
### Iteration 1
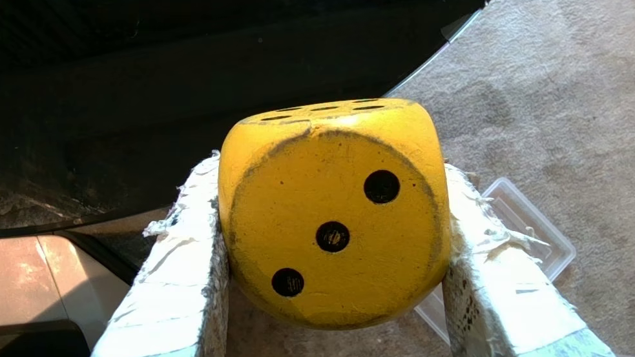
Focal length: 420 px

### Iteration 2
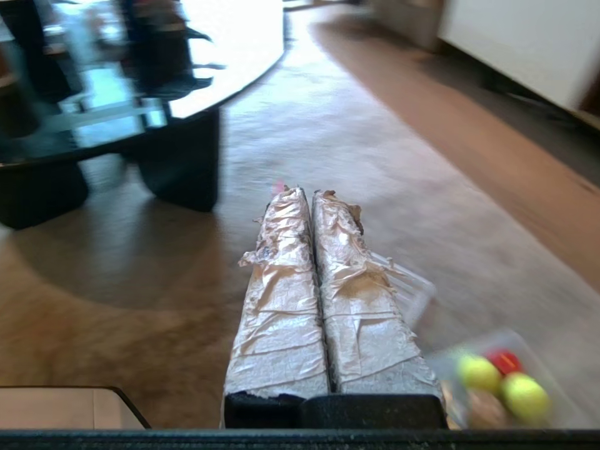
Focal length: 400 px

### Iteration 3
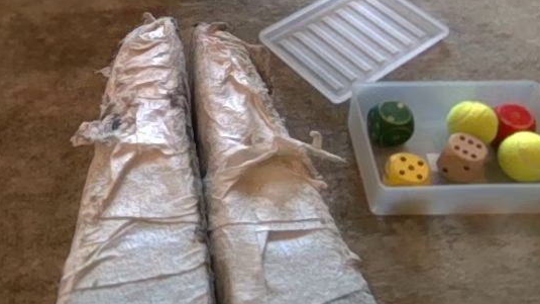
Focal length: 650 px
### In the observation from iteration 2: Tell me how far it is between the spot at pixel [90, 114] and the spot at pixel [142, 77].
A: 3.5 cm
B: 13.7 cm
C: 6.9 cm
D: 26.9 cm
B

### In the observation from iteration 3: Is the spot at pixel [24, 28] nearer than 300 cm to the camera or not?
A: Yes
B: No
A

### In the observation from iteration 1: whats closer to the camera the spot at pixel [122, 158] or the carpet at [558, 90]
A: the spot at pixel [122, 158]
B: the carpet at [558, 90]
A

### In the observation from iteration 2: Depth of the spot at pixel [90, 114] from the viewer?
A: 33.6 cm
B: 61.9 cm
B

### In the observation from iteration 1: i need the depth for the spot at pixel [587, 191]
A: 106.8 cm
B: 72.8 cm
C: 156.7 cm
B

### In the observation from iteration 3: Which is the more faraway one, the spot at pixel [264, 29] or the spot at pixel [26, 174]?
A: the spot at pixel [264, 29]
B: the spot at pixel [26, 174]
A

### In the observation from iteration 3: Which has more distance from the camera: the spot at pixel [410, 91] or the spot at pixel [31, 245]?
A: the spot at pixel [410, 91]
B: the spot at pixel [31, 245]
A

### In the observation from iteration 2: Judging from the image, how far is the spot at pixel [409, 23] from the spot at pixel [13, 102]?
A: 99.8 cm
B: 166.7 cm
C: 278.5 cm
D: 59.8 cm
B

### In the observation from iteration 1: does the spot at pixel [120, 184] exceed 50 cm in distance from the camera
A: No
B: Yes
A

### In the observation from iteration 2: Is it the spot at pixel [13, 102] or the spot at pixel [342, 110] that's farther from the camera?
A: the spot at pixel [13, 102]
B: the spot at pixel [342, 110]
B

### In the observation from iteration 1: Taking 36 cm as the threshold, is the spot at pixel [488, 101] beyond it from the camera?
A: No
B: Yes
B

